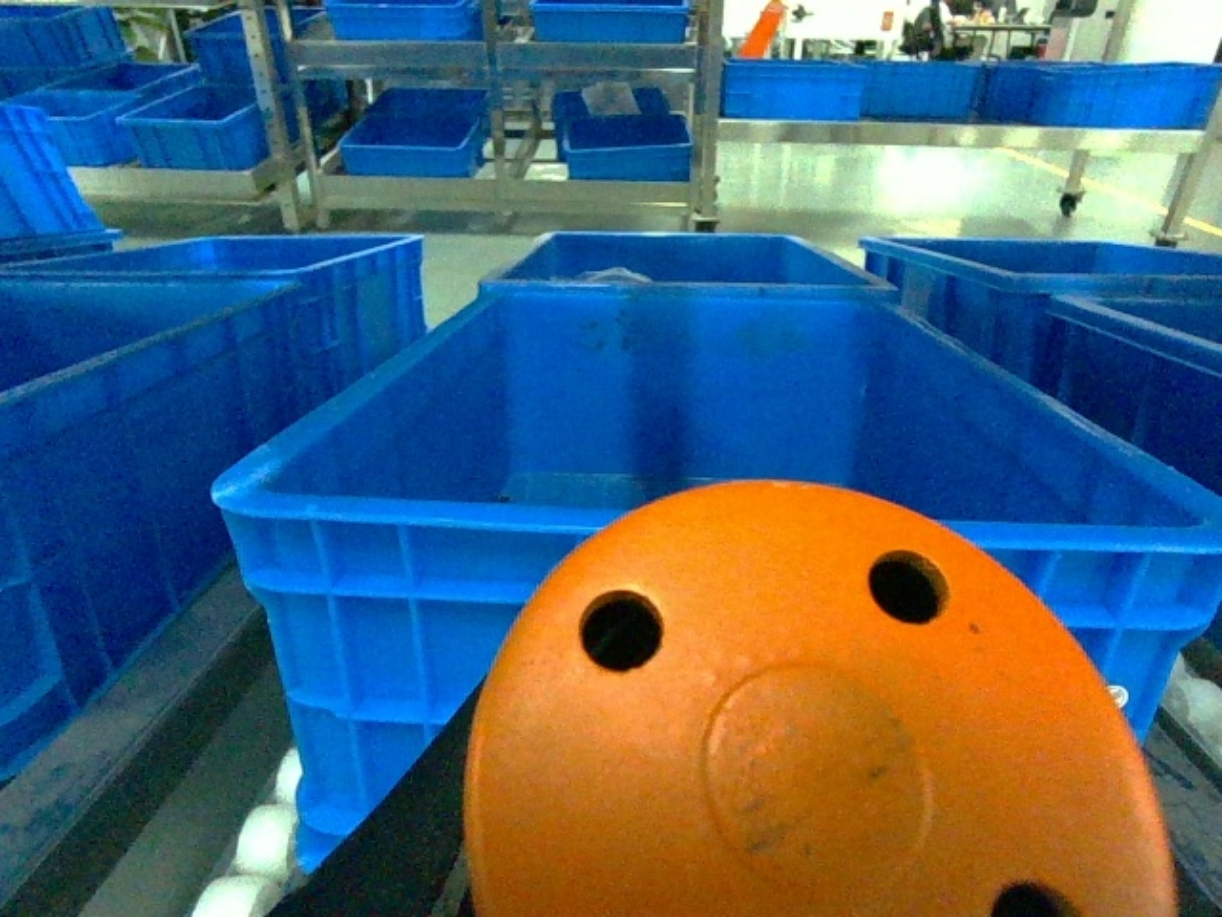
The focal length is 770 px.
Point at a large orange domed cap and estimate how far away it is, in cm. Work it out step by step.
Pixel: (778, 702)
Opposite edges: (482, 699), (1112, 699)
Span in pixels = 1112 - 482 = 630 px
Physical span ≈ 5.8 cm
Depth = focal length * physical span / span in pixels = 770 * 5.8 / 630 = 7.1 cm
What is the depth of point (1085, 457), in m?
0.307
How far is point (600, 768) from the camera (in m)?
0.066
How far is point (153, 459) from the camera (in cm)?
44.7
